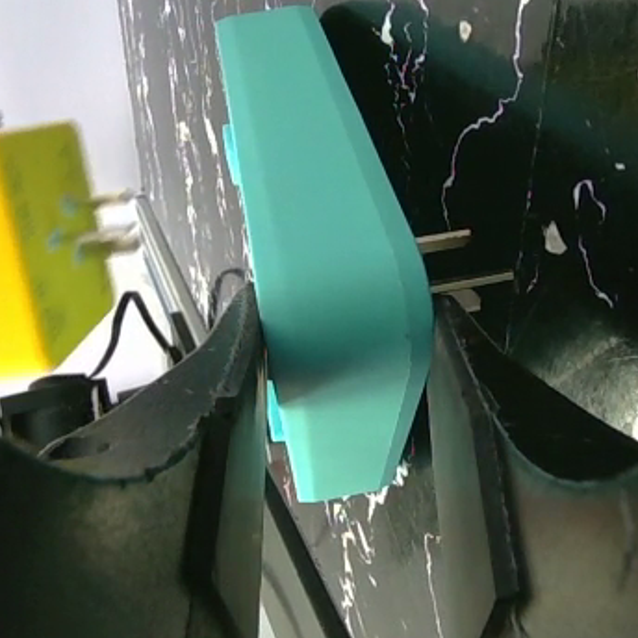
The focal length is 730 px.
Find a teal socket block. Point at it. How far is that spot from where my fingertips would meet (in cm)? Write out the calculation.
Where the fingertips would meet: at (354, 308), depth ≈ 14.9 cm
Teal socket block: at (342, 284), depth ≈ 12.7 cm
Forward = object depth - fingertip depth = 12.7 - 14.9 = -2.2 cm
Right of the fingertips ≈ -0.2 cm
Down from the fingertips ≈ -0.7 cm
Straight-line distance = √(forward² + right² + down²) = √((-2.2)² + (-0.2)² + (-0.7)²) = 2.3 cm
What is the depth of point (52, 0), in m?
0.683
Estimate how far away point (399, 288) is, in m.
0.127
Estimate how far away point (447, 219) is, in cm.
17.7
